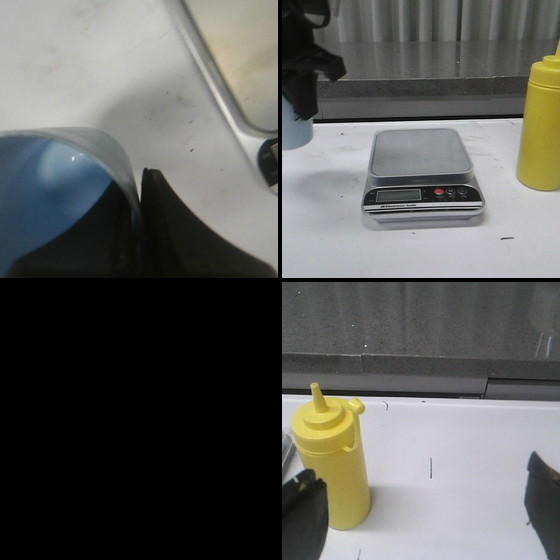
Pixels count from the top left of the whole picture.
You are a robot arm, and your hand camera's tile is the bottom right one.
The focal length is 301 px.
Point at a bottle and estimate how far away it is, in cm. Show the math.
Position in the image: (337, 456)
Opposite edges: (301, 458), (363, 454)
Apparent span = sqrt((363 - 301)^2 + (458 - 454)^2) = 62 px
Real span: about 5.8 cm
Depth = focal length * real span / apparent span = 301 * 5.8 / 62 = 28.2 cm
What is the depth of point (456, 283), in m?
0.788
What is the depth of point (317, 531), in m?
0.107
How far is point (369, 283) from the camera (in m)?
0.769
